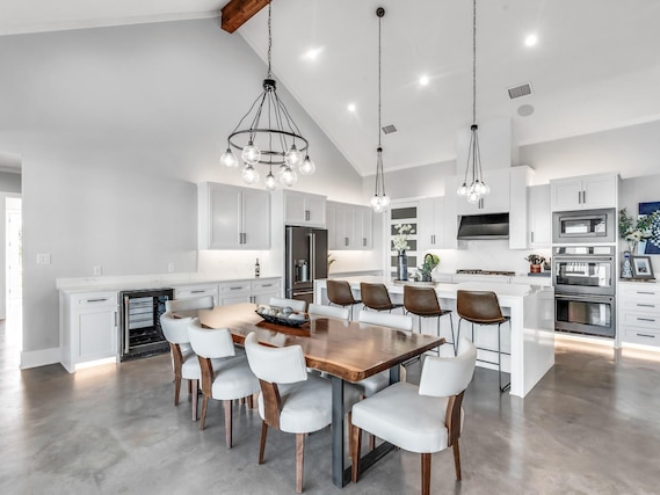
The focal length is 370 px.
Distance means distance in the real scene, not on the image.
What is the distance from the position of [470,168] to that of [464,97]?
1142 mm

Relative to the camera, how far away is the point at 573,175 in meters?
5.45

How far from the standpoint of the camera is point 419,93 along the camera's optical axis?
5.86 meters

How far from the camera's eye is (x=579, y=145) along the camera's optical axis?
548 cm

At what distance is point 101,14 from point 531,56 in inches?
207

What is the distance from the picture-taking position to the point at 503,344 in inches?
150

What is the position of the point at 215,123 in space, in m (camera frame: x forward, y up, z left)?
(5.72, 1.92, 1.77)

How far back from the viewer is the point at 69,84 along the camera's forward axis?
4.40 metres

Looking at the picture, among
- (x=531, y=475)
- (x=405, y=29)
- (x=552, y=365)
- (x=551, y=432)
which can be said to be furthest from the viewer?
(x=405, y=29)

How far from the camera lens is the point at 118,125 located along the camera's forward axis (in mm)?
4820

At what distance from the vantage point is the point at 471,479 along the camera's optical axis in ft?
6.82

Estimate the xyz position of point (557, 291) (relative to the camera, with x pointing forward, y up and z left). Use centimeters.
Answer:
(520, -64, -329)

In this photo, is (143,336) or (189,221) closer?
(143,336)

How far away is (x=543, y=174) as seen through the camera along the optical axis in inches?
228

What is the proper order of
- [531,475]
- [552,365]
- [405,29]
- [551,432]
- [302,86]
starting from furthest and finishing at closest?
[302,86]
[405,29]
[552,365]
[551,432]
[531,475]

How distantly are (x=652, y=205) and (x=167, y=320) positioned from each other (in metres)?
6.09

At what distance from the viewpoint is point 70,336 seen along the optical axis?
4066 mm

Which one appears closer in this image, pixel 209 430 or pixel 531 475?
pixel 531 475

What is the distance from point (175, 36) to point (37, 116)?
2034mm

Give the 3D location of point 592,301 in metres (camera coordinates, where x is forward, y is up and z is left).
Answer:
(4.91, -0.75, -3.59)

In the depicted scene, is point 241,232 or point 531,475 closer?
point 531,475

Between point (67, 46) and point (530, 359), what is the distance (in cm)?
605

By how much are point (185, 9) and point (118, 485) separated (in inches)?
212
